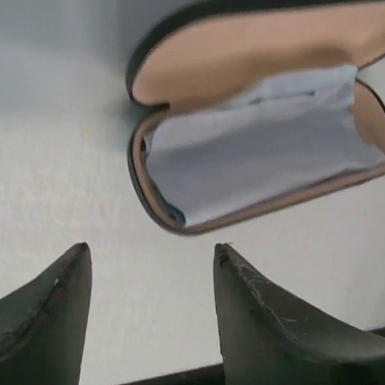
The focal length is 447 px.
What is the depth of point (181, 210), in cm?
19.5
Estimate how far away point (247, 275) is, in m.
0.11
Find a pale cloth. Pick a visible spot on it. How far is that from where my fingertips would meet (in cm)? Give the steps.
Where the fingertips would meet: at (151, 254), depth ≈ 14.9 cm
Pale cloth: at (258, 153), depth ≈ 22.7 cm
Ahead = object depth − fingertip depth = 22.7 − 14.9 = 7.8 cm
Right of the fingertips ≈ 5.4 cm
Down from the fingertips ≈ -4.2 cm
Total distance = √(ahead² + right² + down²) = √(7.8² + 5.4² + (-4.2)²) = 10.4 cm
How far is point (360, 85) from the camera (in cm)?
25.6
